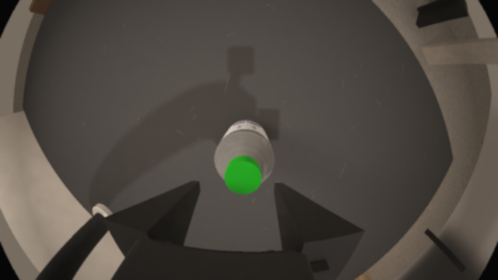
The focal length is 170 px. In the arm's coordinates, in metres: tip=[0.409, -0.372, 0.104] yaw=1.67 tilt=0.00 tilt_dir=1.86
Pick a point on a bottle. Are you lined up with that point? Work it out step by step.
Bottle: at (244, 149)
Going straight down, the gripper lands at: (236, 184)
Offset right in the image ~ 0.005 m
Offset up in the image ~ 0.024 m
Image right, in the arm's axes = (cos(yaw), sin(yaw)) = (cos(1.67), sin(1.67)) = (-0.099, 0.995)
Image up, in the arm's axes = (-sin(yaw), cos(yaw)) = (-0.995, -0.099)
Move = offset right * image right + offset up * image up = 0.005 * (-0.099, 0.995) + 0.024 * (-0.995, -0.099) = (-0.024, 0.003) m
Target = tip + move = (0.409, -0.372) + (-0.024, 0.003) = (0.385, -0.369) m
Distance to move = sqrt((-0.024)**2 + 0.003**2) = 0.024 m
Lined up (within 0.02 m)? 0.024 >= 0.02, so no
